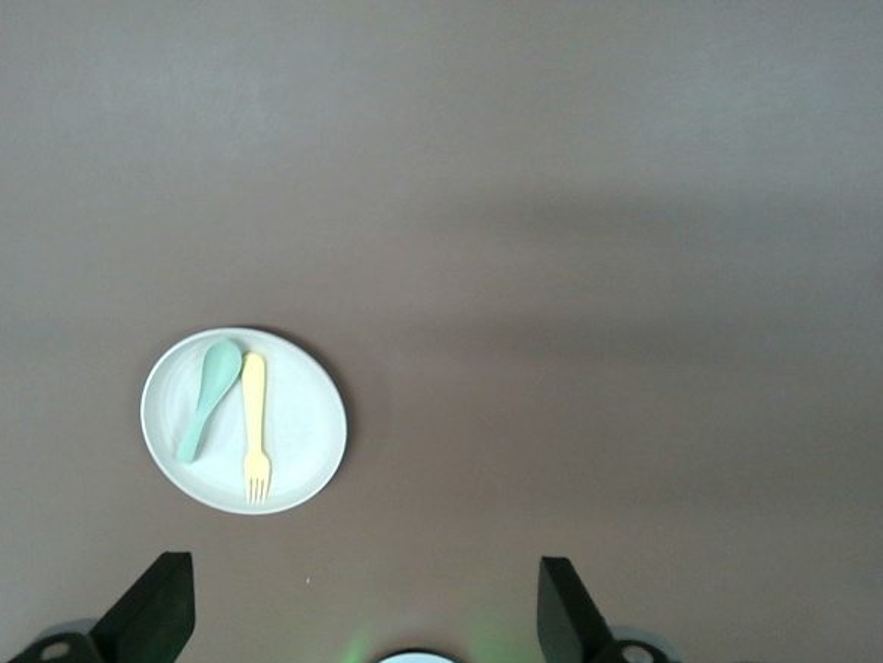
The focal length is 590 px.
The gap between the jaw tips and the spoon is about 42.4 cm.
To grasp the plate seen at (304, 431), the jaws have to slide left.
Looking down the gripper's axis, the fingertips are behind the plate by 41.9 cm.
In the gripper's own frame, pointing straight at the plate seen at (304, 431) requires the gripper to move down.
